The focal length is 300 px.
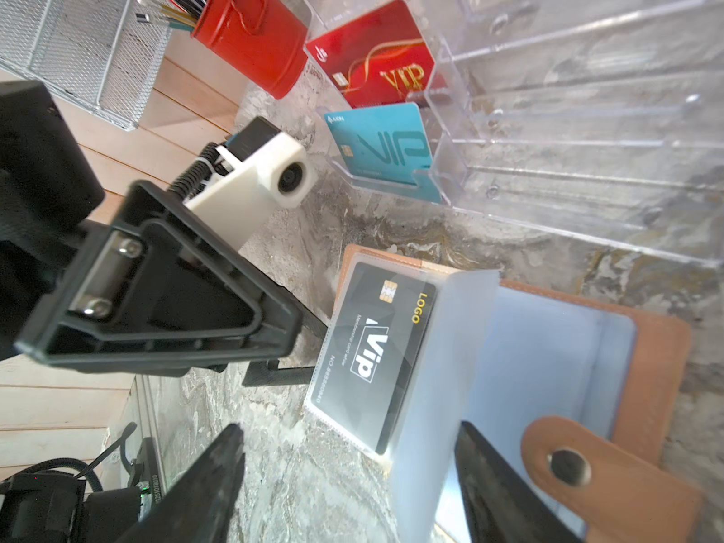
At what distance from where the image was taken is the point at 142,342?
97 millimetres

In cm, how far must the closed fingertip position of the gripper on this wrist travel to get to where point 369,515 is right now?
9.9

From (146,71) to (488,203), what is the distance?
54.2 cm

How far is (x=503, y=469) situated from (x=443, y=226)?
0.401 ft

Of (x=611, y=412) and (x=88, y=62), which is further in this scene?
(x=88, y=62)

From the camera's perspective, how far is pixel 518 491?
0.223ft

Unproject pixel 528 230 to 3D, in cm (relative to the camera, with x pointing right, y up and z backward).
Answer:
(7.6, 1.8, -14.2)

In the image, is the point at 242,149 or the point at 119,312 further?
the point at 242,149

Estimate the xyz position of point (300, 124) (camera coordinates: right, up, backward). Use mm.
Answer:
(-72, 158, -345)

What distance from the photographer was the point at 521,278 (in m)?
0.139

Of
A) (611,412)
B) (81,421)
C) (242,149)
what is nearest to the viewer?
(611,412)

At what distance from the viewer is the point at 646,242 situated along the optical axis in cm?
11.3

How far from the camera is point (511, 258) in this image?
0.144 metres

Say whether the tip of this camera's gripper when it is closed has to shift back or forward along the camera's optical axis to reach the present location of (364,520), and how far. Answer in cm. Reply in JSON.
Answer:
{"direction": "forward", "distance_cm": 6.9}

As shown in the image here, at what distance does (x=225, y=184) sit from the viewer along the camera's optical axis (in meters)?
0.165

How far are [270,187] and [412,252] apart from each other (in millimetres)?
91

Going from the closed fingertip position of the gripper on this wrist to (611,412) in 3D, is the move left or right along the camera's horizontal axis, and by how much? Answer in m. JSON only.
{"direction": "right", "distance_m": 0.081}

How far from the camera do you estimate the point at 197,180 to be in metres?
0.168

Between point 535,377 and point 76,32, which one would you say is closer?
point 535,377

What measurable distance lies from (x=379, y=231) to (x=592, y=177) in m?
0.118

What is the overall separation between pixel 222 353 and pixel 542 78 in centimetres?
18.7

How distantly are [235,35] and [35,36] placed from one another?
0.844ft

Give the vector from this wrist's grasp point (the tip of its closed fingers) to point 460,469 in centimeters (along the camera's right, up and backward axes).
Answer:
(3.3, -0.6, 0.2)

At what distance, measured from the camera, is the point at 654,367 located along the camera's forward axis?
3.74 inches

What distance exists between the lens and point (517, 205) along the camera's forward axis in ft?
0.486

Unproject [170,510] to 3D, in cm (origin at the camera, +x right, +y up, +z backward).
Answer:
(-4.0, -4.6, -6.2)

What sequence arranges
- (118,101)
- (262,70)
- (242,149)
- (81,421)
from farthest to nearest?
(81,421) > (118,101) > (262,70) > (242,149)
